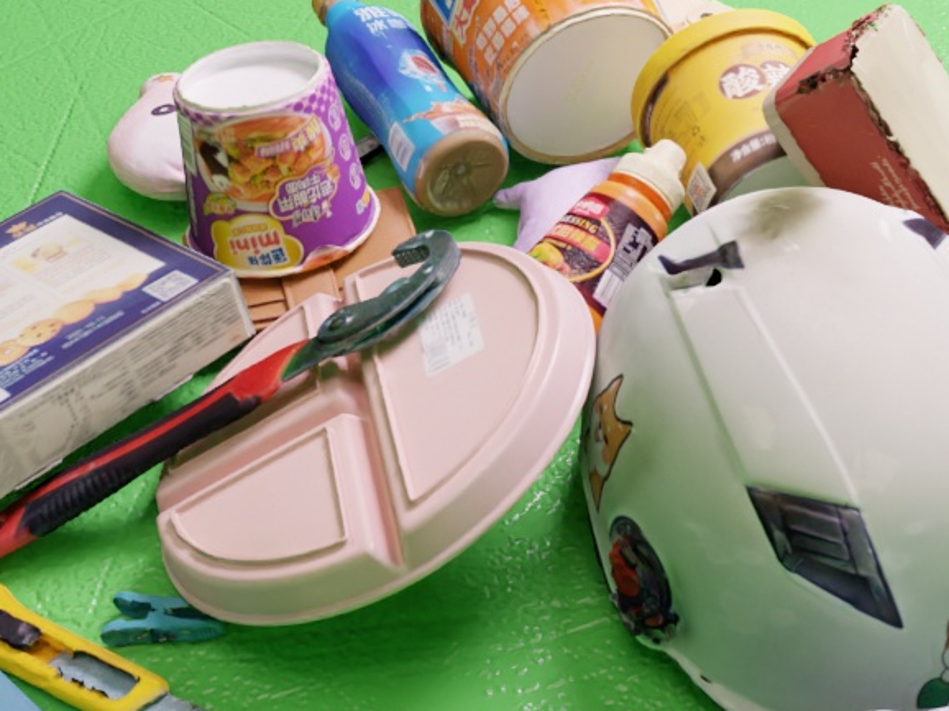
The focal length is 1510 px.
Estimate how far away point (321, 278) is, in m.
0.836
